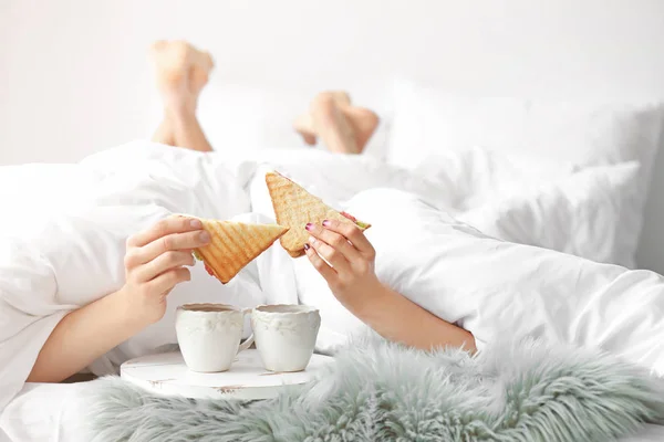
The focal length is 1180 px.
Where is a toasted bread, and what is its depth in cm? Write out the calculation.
Location: (300, 212)
Edge pixels: (266, 182), (365, 229)
Size in pixels = √((365 − 266)² + (229 − 182)²) = 110 px
Physical size ≈ 14.9 cm
Depth = focal length × physical size / size in pixels = 1180 × 14.9 / 110 = 159.8 cm
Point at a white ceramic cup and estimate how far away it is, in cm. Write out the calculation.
Location: (210, 335)
Edge pixels: (175, 327), (250, 344)
Size in pixels = √((250 − 175)² + (344 − 327)²) = 77 px
Physical size ≈ 9.7 cm
Depth = focal length × physical size / size in pixels = 1180 × 9.7 / 77 = 148.6 cm
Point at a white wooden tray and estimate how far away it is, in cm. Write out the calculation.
Location: (217, 382)
Edge pixels: (122, 376), (328, 362)
Size in pixels = √((328 − 122)² + (376 − 362)²) = 206 px
Physical size ≈ 25.5 cm
Depth = focal length × physical size / size in pixels = 1180 × 25.5 / 206 = 146.1 cm
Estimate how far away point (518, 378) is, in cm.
145.5
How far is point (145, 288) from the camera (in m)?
1.533
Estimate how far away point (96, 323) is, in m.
1.609
